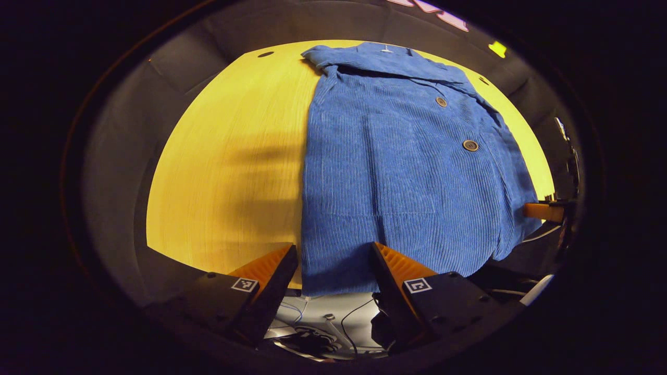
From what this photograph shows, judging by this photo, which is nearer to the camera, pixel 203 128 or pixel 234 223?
pixel 234 223

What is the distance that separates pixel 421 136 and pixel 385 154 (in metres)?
0.064

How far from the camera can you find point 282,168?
0.173 metres

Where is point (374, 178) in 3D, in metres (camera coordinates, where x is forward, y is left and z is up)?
(0.162, -0.041, 0.014)

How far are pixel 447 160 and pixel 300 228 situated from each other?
0.614 ft

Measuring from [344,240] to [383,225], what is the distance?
1.52 inches

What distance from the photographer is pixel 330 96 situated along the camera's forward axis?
208 millimetres

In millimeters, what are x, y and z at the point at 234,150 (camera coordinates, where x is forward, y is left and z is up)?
(186, 131, 60)

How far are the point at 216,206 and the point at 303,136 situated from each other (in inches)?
5.56

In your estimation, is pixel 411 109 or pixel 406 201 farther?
pixel 411 109

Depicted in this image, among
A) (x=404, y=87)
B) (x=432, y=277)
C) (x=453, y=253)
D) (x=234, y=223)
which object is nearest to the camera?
(x=432, y=277)

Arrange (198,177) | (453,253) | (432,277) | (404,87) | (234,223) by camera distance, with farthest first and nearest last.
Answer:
(404,87) > (198,177) > (234,223) > (453,253) > (432,277)

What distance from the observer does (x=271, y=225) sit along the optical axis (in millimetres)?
153

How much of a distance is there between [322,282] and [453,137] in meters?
0.252

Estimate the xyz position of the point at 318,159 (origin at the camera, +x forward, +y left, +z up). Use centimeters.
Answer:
(17.1, 1.7, 3.7)

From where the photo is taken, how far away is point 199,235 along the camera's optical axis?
0.149 meters

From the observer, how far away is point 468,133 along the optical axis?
0.164 meters

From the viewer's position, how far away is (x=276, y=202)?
0.527 ft

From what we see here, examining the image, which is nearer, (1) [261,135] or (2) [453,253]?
(2) [453,253]

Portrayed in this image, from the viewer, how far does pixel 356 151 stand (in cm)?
17.4

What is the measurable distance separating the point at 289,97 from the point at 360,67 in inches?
5.20

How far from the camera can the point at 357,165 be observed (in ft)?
0.552

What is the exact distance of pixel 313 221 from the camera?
14.8cm
